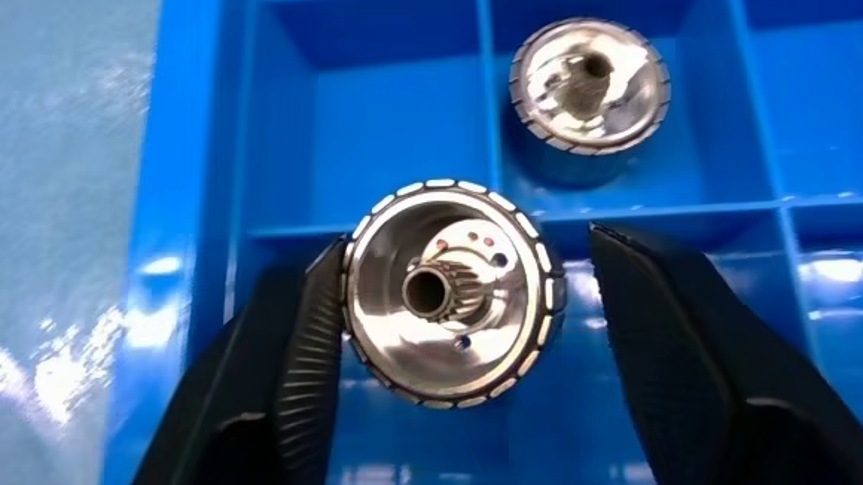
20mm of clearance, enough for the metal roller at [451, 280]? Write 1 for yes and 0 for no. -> 0
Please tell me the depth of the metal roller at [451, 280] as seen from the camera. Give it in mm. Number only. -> 100
